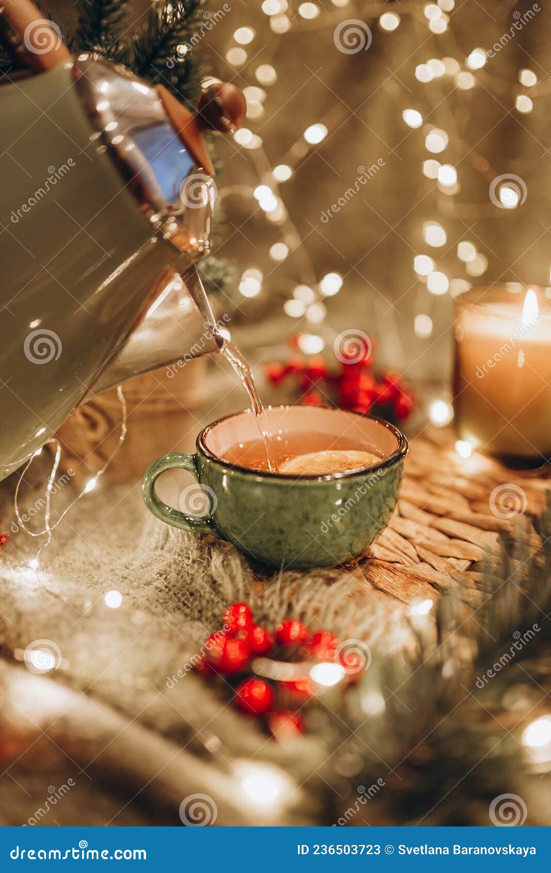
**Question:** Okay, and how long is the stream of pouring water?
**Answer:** About 72 mm, I think.

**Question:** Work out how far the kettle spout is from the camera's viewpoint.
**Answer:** Somewhere near 474 mm.

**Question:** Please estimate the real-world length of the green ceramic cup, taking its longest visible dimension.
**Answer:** I'd say 125 mm.

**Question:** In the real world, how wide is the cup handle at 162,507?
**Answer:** Around 30 mm, I'd say.

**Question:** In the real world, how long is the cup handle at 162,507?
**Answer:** Somewhere around 42 mm.

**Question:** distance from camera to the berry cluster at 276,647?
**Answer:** It's 444 mm away.

